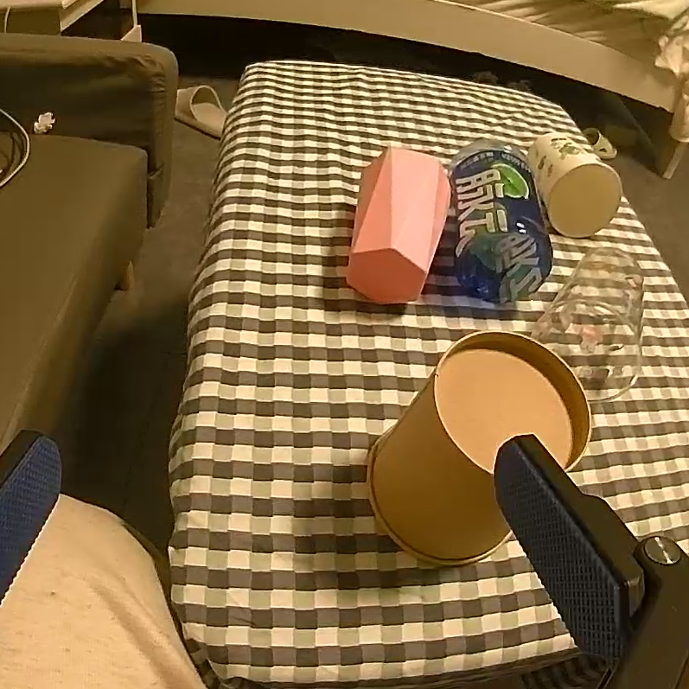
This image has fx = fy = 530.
If the image were rotated 180 degrees, which side of the nightstand seen at (74, 1) would the blue cup seen at (500, 232) be on, left or right?
(A) left
(B) right
(A) left
From the viewpoint of someone facing the lens, which side is the white cup seen at (577, 184) on when compared to the nightstand seen at (74, 1), right or left?
(A) right
(B) left
(B) left
Suppose you trimmed away the right half of the picture. Would most of the white cup seen at (577, 184) remain?
(A) no
(B) yes
(A) no
Once the picture is given a quarter turn to the left, is the blue cup seen at (500, 232) positioned lower or higher than the pink cup seen at (396, 236)?
(A) higher
(B) lower
(A) higher
Does `assert z(the blue cup seen at (500, 232)) <= z(the brown paper cup seen at (469, 456))` pass, with z the distance along the camera's optical axis?
(A) no
(B) yes
(A) no
